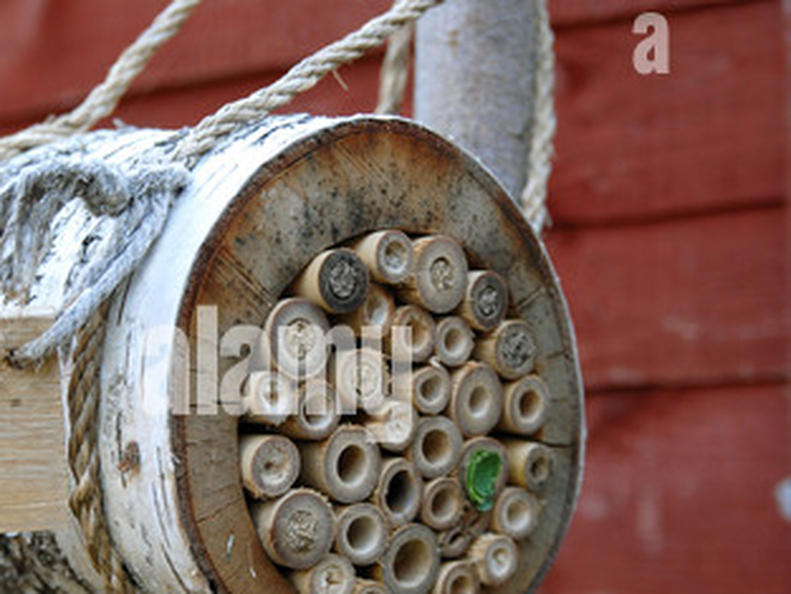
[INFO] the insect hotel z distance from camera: 462 mm
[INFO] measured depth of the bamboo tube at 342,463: 484 mm
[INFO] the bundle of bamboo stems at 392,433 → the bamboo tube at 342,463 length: 16 mm
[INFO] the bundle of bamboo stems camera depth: 482 mm
